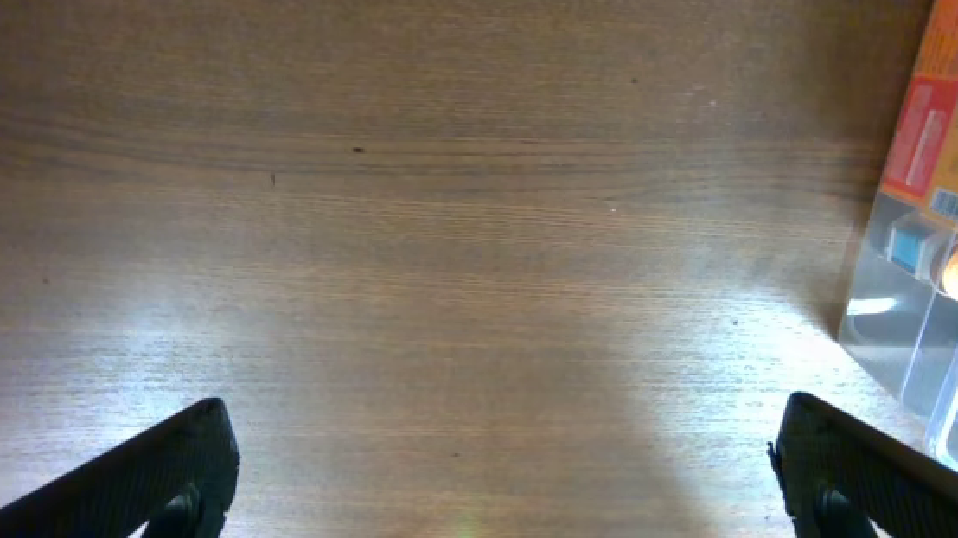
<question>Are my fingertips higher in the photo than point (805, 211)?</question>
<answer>No.</answer>
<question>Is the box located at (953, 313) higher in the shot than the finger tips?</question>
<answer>Yes.</answer>
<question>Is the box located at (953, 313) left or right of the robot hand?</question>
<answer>Right.</answer>
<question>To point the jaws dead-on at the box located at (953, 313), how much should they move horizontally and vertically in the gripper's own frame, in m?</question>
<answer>Right by 0.226 m / down by 0.093 m.</answer>
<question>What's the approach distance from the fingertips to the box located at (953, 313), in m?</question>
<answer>0.166 m.</answer>
